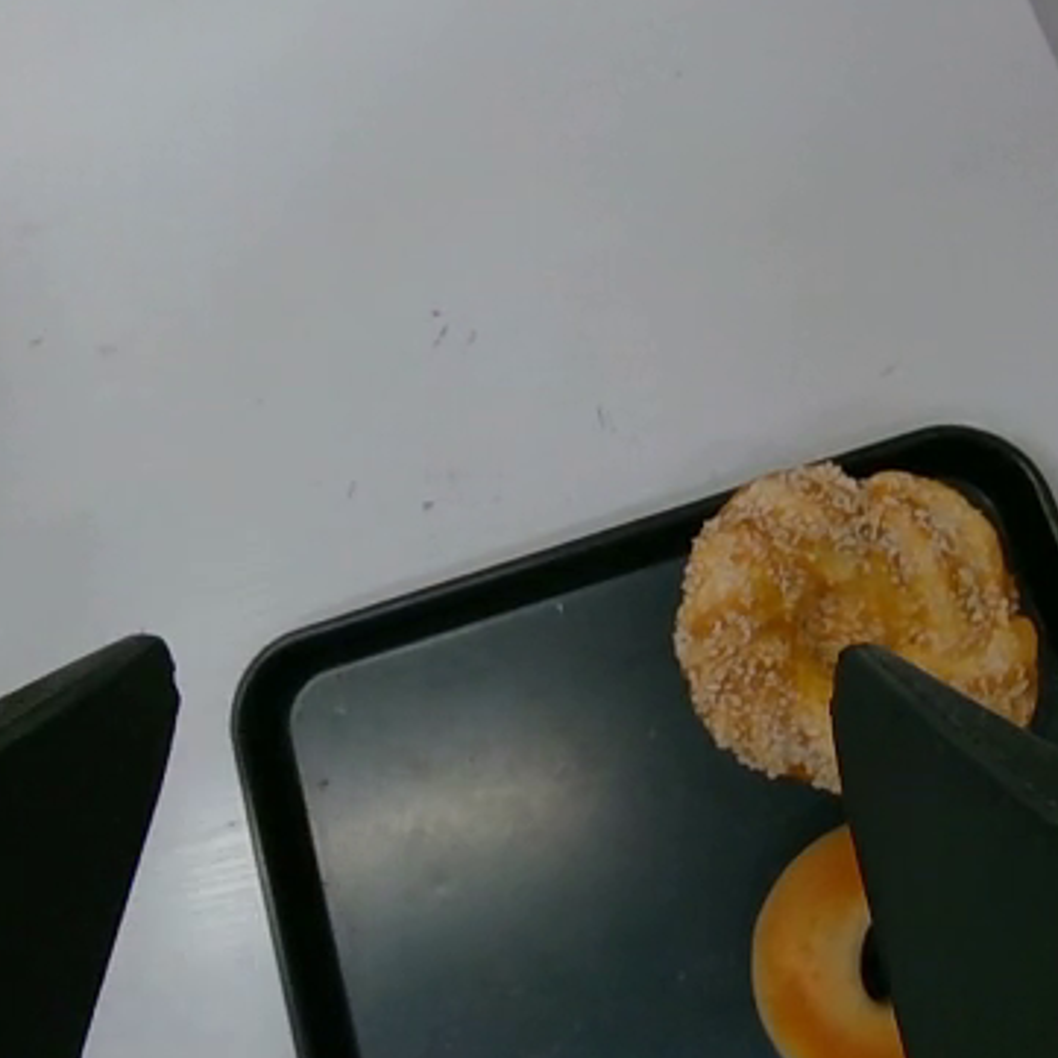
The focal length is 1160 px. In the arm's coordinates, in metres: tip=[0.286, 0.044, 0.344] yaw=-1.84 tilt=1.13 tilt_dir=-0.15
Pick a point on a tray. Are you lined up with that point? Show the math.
Tray: at (487, 909)
Where the gripper would land if lowered vertically: (724, 761)
Error right in the image ≈ -0.096 m
Error up in the image ≈ -0.060 m
Image right, in the arm's axes = (cos(yaw), sin(yaw)) = (cos(-1.84), sin(-1.84)) = (-0.266, -0.964)
Image up, in the arm's axes = (-sin(yaw), cos(yaw)) = (0.964, -0.266)
Move = error right × image right + error up × image up = -0.096 × (-0.266, -0.964) + (-0.060) × (0.964, -0.266) = (-0.032, 0.109) m
Goal = tip + move = (0.286, 0.044) + (-0.032, 0.109) = (0.254, 0.153) m
Distance to move = √((-0.032)² + 0.109²) = 0.114 m
Lined up (within 0.02 m)? 0.114 ≥ 0.02, so no
